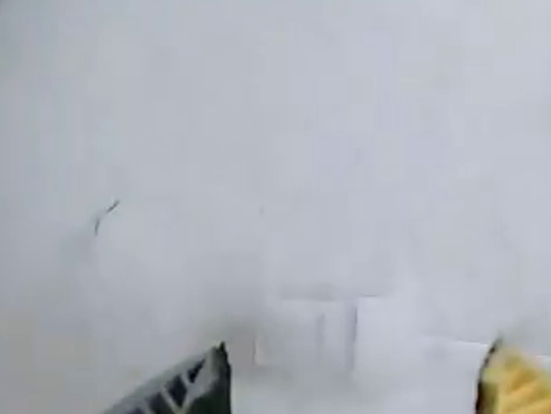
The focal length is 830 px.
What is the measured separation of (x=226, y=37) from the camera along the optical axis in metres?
0.266

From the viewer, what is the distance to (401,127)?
25.5 cm

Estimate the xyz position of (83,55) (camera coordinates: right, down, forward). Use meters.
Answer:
(-0.060, -0.047, 0.259)

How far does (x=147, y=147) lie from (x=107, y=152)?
0.012 m

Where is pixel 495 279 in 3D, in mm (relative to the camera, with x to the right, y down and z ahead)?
(62, 20, 234)

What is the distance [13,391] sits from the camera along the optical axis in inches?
8.34

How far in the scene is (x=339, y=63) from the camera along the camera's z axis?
265 millimetres

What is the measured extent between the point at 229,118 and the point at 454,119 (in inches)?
2.76

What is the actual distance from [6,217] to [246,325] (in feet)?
0.244

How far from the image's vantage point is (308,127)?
0.252 meters

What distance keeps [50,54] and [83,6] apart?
0.021 m

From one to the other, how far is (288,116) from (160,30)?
5.2 centimetres

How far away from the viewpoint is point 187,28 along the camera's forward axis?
267mm

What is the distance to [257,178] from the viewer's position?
243 millimetres

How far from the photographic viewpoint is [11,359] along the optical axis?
0.708 feet

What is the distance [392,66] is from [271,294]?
88 millimetres

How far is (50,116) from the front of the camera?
0.249m

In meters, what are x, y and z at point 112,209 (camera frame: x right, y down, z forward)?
(-0.046, 0.001, 0.236)
